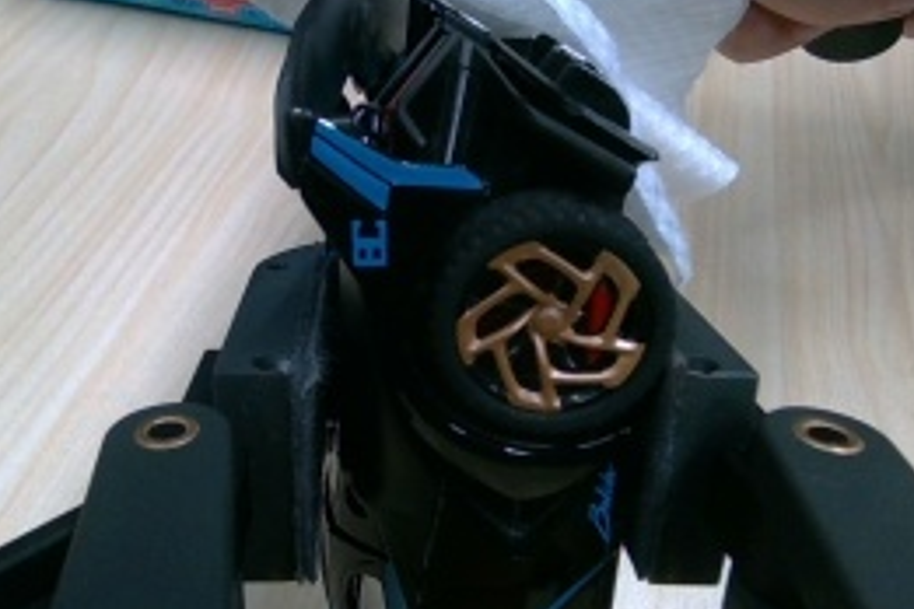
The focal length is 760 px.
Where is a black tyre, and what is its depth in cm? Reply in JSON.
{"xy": [548, 327], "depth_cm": 7.5}
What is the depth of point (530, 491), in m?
0.079
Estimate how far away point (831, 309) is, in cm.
23.3
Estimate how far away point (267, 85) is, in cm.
29.2
